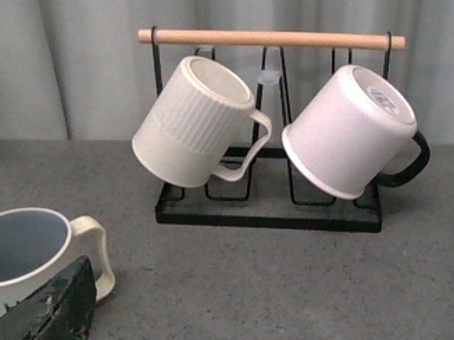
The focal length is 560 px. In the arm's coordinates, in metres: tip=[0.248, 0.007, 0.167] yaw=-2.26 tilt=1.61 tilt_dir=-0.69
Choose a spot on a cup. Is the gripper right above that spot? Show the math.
Cup: pixel (204, 104)
Spot straight below the gripper: below the picture
Error right in the picture ≈ -0.063 m
Error up in the picture ≈ 0.352 m
Picture right, in the arm's axes = (cos(yaw), sin(yaw)) = (cos(-2.26), sin(-2.26)) = (-0.636, -0.772)
Picture up, in the arm's axes = (-sin(yaw), cos(yaw)) = (0.772, -0.636)
Move = error right * picture right + error up * picture up = -0.063 * (-0.636, -0.772) + 0.352 * (0.772, -0.636) = (0.312, -0.175) m
New position = tip + move = (0.248, 0.007) + (0.312, -0.175) = (0.560, -0.168) m
Distance to move = sqrt(0.312^2 + (-0.175)^2) = 0.358 m
Lined up (within 0.02 m)? 0.358 >= 0.02, so no
